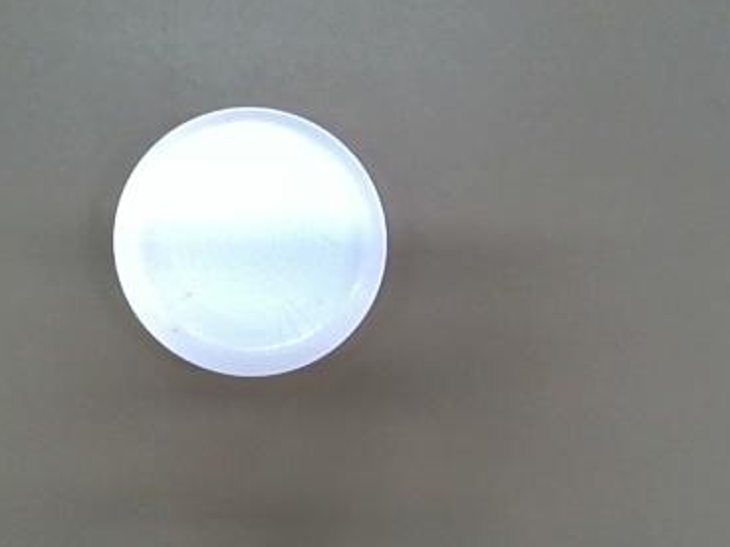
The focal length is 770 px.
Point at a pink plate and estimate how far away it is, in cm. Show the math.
Location: (252, 244)
Opposite edges: (114, 241), (387, 241)
Span in pixels = 387 - 114 = 273 px
True span ≈ 18.6 cm
Distance = focal length · true span / span in pixels = 770 · 18.6 / 273 = 52.5 cm
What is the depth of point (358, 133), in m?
0.521
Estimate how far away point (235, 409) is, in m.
0.567
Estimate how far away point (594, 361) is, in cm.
56.4
